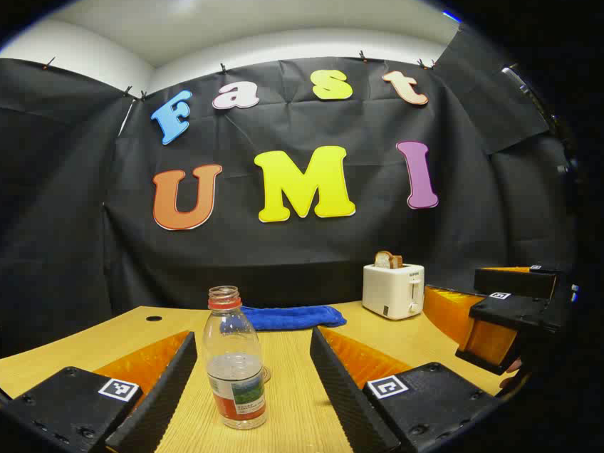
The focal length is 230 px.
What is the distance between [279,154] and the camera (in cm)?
80.9

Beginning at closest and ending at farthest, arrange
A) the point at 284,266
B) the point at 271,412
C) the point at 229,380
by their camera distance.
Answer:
the point at 229,380 < the point at 271,412 < the point at 284,266

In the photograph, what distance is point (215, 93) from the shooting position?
872mm

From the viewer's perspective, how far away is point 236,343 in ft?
0.495

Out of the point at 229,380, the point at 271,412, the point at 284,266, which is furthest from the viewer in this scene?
the point at 284,266

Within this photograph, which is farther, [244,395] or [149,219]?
[149,219]

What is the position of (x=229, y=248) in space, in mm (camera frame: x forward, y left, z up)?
(738, 243, -86)

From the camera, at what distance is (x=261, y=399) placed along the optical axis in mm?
156

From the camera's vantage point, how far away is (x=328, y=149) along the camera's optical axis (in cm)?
81.0

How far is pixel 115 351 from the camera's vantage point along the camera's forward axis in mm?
276

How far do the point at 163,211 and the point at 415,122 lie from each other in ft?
3.743

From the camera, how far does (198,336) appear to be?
1.446 feet

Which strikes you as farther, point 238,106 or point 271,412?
point 238,106

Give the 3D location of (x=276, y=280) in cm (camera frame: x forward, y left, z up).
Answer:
(72.9, 8.0, -20.4)

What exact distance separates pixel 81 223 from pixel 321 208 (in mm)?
926

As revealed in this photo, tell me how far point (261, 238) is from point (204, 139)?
1.782 feet

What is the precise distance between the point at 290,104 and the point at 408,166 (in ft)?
1.816

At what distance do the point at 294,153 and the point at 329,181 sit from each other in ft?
0.577

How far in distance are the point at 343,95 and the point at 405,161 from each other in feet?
1.407

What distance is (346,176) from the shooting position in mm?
796

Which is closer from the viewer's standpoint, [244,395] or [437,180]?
[244,395]

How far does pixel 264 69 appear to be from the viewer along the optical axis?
89.8 centimetres

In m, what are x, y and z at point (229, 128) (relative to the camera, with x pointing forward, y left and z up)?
(0.838, 0.280, 0.472)
